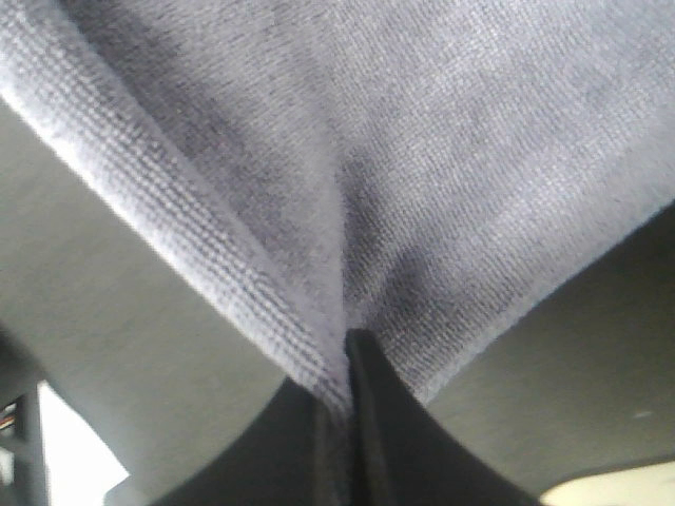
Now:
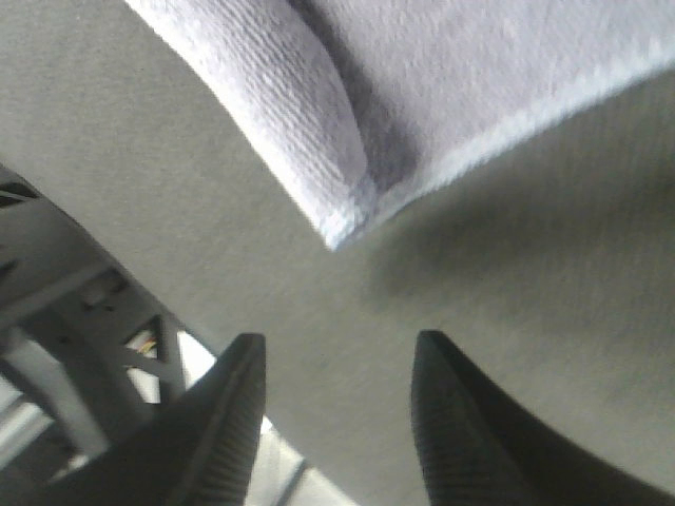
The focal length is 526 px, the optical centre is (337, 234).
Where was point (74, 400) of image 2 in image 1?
out of view
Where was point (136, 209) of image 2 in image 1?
[65, 305]
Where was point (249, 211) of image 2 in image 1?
[160, 314]
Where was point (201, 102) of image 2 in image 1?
[139, 241]
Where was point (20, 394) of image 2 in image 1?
out of view
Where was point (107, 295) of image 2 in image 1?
out of view
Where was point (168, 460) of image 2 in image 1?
on the gripper
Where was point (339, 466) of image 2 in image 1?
out of view
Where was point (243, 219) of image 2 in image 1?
[154, 320]
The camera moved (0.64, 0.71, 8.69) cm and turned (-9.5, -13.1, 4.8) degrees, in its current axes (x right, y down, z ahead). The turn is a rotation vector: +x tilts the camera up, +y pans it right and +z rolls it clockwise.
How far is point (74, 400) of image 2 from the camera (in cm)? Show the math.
In image 1: out of view, so can't triangulate
Estimated depth ~ 40.3 cm
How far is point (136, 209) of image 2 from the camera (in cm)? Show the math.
In image 1: (65, 305)
Lens distortion: small
With the camera's turn undone = (65, 305) rotated by (9.5, 13.1, -4.8) degrees = (208, 231)
Disparity in x = 208 - 136 = 72 px
Pixels from centre = 208 - 337 = -129 px
Depth = (focal length * move right - pixels from centre * move ahead) / disparity = (526 * 0.64 - (-129) * 8.69) / 72 = (336.64 - (-1121.01)) / 72 = 1457.65 / 72 = 20.2 cm
